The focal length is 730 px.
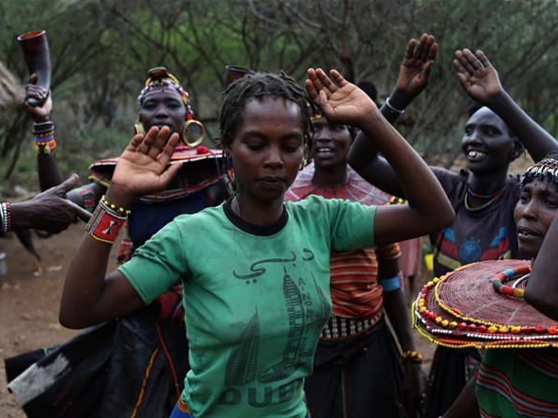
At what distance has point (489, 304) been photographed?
2.17 metres

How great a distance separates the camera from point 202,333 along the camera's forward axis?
2082 mm

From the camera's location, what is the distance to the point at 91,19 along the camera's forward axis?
10.7 meters

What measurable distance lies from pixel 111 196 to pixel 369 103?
2.63ft

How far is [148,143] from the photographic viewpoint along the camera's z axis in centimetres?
197

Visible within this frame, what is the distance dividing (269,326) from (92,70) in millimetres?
13292

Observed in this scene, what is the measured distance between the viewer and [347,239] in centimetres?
230

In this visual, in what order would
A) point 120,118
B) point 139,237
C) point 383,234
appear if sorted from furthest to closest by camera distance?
point 120,118 → point 139,237 → point 383,234

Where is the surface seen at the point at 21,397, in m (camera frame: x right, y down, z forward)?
(-1.27, 0.93, 3.59)

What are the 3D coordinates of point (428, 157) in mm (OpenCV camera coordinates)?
(1829, -631, 8887)

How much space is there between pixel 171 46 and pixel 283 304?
32.2ft

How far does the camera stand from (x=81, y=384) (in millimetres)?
3531

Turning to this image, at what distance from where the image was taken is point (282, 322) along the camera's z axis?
2.08 m

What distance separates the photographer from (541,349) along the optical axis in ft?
6.91

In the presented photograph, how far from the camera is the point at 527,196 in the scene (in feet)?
7.90

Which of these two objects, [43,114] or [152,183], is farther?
[43,114]

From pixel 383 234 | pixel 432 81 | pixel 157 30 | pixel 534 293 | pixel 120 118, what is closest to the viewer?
pixel 534 293

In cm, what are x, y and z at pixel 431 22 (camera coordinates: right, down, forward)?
(146, -179, 697)

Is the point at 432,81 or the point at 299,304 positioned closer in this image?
the point at 299,304

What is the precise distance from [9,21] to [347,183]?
7.98 metres

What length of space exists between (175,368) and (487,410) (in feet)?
5.10

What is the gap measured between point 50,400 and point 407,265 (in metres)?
3.85

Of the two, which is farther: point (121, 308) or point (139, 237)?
point (139, 237)
